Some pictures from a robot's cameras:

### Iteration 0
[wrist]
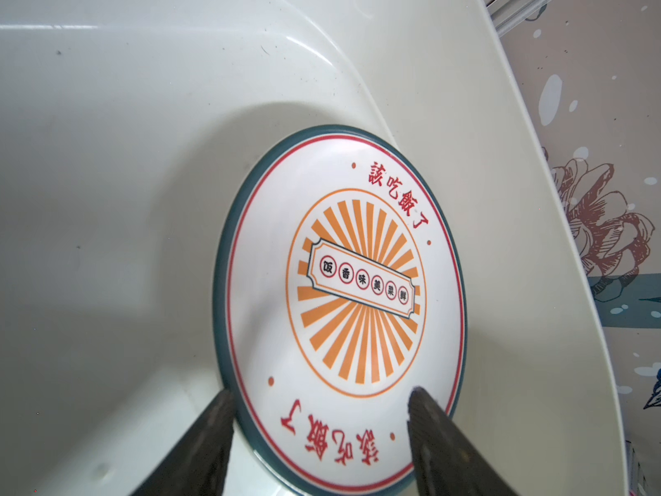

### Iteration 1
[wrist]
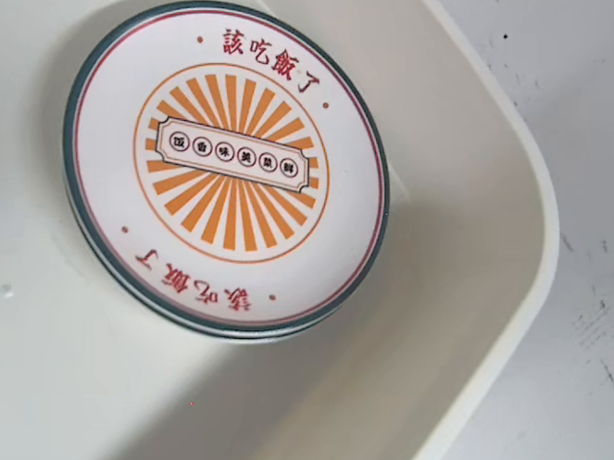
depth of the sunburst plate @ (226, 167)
roughly 0.342 meters
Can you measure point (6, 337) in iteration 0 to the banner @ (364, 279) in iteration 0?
roughly 0.147 meters
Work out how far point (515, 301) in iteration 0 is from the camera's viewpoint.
roughly 0.202 meters
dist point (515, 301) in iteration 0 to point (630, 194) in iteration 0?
roughly 0.382 meters
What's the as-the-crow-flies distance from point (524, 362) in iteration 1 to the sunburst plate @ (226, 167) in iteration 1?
roughly 0.210 meters
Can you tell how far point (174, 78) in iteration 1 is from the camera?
roughly 0.347 meters
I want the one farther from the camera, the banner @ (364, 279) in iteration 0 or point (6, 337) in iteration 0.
the banner @ (364, 279) in iteration 0
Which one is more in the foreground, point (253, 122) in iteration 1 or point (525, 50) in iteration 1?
point (253, 122) in iteration 1
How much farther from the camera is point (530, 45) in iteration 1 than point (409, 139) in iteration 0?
0.302 meters
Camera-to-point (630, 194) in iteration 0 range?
roughly 0.414 meters
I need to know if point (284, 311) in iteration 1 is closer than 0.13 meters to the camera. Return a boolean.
false
